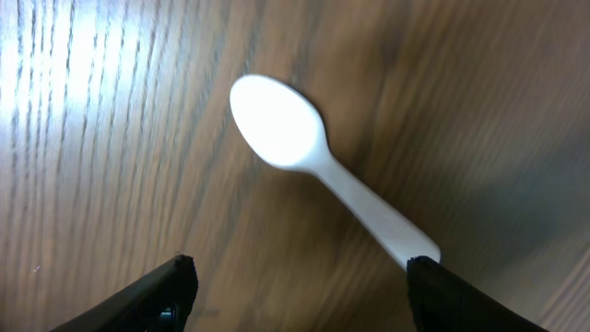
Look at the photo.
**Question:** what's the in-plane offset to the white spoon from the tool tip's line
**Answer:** left by 0.9 centimetres, up by 2.9 centimetres

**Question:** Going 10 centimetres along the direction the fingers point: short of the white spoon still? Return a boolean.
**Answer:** false

